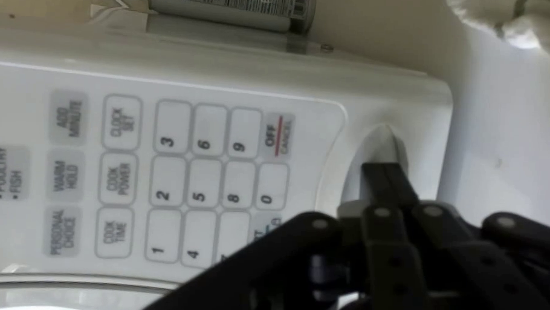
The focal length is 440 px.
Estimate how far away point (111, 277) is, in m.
0.155
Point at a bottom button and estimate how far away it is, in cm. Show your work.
Pixel: (115, 217)
Edge pixels: (113, 257), (115, 208)
Size in pixels = sqrt((115 - 113)^2 + (257 - 208)^2) = 49 px
Real size: about 1.8 cm
Distance = focal length * real size / size in pixels = 440 * 1.8 / 49 = 16.2 cm
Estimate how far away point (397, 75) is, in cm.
18.2
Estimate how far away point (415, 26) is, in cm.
25.3
